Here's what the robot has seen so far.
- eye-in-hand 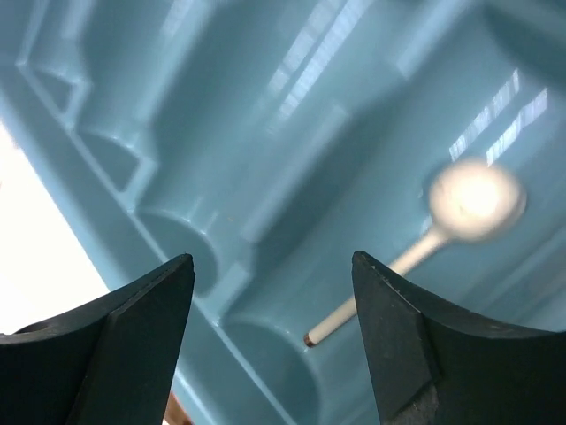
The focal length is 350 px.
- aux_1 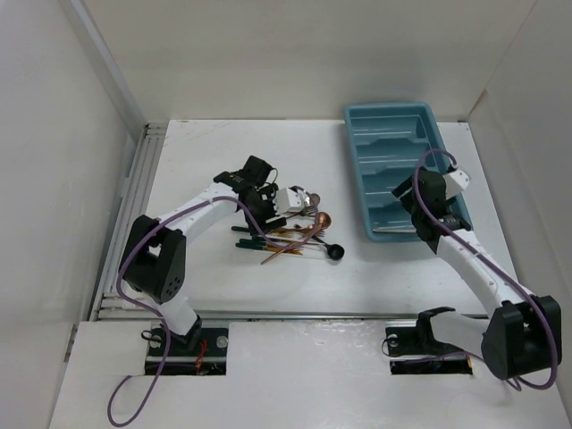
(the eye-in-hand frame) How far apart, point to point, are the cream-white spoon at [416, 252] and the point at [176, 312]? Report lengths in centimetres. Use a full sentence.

The actual distance between the cream-white spoon at [416, 252] and the point at [176, 312] is close to 16.1 centimetres.

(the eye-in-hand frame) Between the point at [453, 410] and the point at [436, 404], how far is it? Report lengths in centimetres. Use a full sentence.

The 3D distance between the point at [436, 404] and the point at [453, 410] comes to 0.4 centimetres.

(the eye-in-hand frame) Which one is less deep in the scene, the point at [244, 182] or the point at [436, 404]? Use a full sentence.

Looking at the point at [244, 182] and the point at [436, 404], what sits nearer the lens is the point at [436, 404].

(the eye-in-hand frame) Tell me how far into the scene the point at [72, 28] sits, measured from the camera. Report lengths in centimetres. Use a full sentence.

In camera coordinates, the point at [72, 28] has a depth of 28.8 centimetres.

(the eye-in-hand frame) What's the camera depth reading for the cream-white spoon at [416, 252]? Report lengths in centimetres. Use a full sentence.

The camera sees the cream-white spoon at [416, 252] at a depth of 22.6 centimetres.

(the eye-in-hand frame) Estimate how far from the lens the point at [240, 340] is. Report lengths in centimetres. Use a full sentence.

Along the camera's viewing axis, the point at [240, 340] is 25.1 centimetres out.

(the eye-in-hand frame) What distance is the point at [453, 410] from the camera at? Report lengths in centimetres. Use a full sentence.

From the lens, the point at [453, 410] is about 6.5 centimetres away.

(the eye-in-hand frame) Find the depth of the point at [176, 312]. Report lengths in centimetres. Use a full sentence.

Relative to the camera, the point at [176, 312] sits at a depth of 12.5 centimetres.

